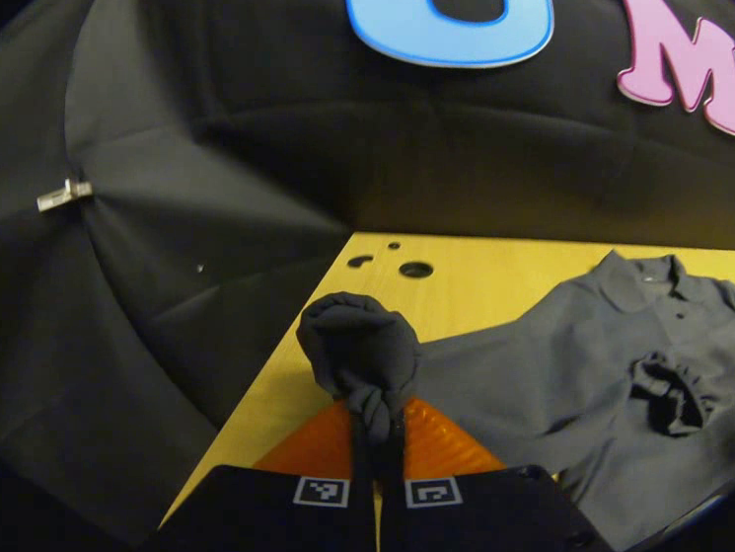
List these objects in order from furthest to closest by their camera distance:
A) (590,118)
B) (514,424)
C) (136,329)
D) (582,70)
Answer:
(136,329), (590,118), (582,70), (514,424)

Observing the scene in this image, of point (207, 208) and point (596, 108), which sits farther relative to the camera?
point (207, 208)

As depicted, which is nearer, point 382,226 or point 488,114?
point 488,114

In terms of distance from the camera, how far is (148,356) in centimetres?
44.3

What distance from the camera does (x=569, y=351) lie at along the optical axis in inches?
10.80

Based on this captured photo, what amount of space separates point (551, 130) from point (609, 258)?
0.254m

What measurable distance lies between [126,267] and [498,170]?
63.2 centimetres

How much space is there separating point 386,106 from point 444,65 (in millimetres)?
106

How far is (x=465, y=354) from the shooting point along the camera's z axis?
294 mm

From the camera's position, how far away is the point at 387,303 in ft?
1.366

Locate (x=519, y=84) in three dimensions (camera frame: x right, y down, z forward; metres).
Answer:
(0.203, -0.288, 0.312)

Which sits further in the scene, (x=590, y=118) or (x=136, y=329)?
(x=136, y=329)

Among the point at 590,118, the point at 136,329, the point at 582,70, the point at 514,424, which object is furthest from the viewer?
the point at 136,329

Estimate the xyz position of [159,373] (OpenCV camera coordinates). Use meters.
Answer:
(-0.375, 0.206, 0.455)

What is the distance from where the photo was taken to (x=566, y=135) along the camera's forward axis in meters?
0.350

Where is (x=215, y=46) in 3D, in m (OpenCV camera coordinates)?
(-0.236, -0.381, 0.310)

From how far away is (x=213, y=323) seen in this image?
54.3cm

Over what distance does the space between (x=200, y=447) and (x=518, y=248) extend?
754 millimetres

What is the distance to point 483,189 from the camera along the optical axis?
1.520ft

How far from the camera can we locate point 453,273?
0.467 meters

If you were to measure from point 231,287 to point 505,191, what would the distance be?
518mm

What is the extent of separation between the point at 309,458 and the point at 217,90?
0.527m

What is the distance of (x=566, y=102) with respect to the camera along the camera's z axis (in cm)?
31.1
